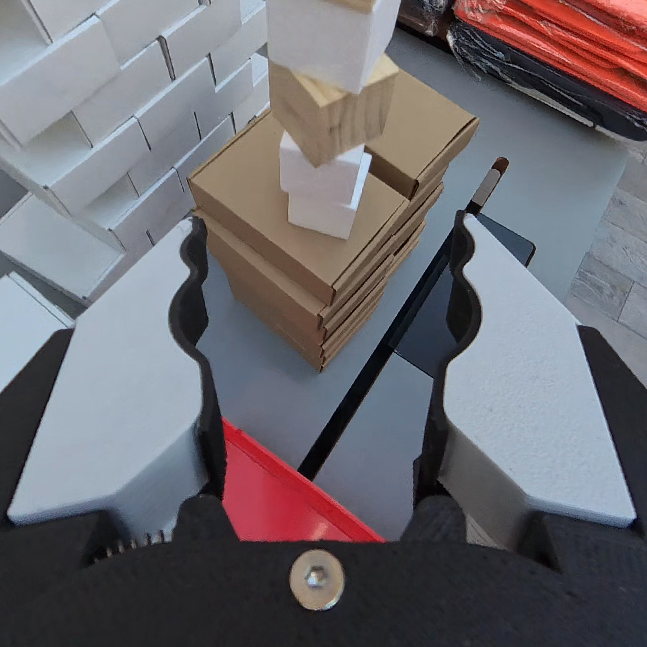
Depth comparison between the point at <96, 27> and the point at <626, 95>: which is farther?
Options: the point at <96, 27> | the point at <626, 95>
the point at <626, 95>
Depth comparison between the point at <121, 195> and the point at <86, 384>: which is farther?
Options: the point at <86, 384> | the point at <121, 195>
the point at <121, 195>
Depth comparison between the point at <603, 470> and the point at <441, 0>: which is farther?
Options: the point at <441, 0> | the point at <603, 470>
the point at <441, 0>
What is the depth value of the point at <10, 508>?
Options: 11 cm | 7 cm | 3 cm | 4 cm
7 cm
